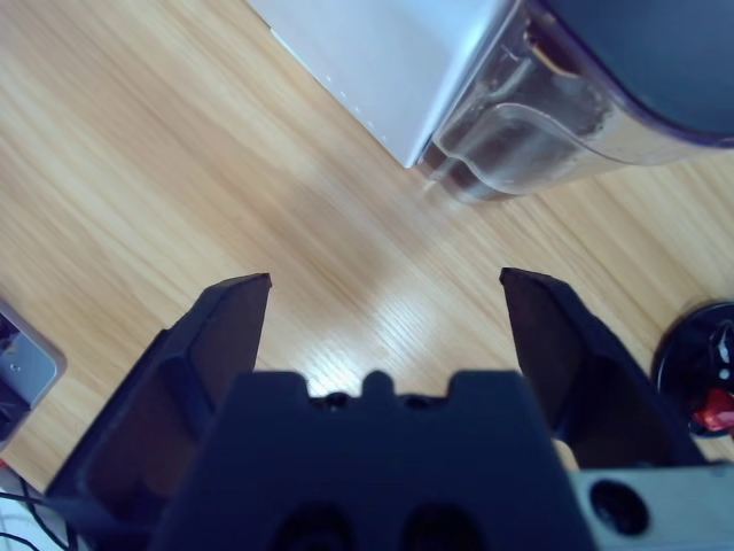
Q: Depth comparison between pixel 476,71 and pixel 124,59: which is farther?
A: pixel 124,59
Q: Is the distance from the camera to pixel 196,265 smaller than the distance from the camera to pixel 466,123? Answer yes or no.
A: no
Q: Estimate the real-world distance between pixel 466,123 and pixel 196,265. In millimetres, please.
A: 199
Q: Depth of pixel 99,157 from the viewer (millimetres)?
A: 228
